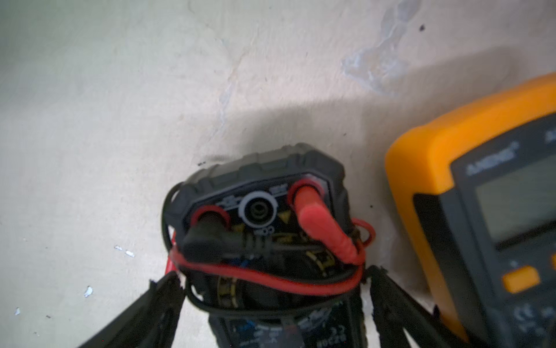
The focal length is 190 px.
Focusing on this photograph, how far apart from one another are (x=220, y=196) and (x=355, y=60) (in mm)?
91

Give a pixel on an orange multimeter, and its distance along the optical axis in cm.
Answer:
(436, 168), 6.3 cm

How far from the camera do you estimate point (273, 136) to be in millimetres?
111

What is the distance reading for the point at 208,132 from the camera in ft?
0.385

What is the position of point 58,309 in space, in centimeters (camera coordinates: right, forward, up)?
(-17.3, 15.6, -10.2)

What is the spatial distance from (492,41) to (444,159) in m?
0.074

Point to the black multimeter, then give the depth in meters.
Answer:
(264, 193), 0.070 meters

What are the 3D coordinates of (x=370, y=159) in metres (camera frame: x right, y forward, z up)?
(0.052, 0.105, 0.007)

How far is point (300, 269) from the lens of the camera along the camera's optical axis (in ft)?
0.248

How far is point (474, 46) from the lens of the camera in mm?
91

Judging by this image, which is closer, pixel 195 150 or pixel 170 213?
pixel 170 213

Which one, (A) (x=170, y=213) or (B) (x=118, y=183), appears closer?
(A) (x=170, y=213)

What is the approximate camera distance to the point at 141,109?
0.122 metres

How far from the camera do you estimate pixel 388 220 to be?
0.354ft

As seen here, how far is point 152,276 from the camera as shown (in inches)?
5.42

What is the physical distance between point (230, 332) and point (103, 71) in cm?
15.7

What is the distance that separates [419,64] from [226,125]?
0.341 ft

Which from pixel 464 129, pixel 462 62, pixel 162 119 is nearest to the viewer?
pixel 464 129

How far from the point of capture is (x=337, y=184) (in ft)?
0.231
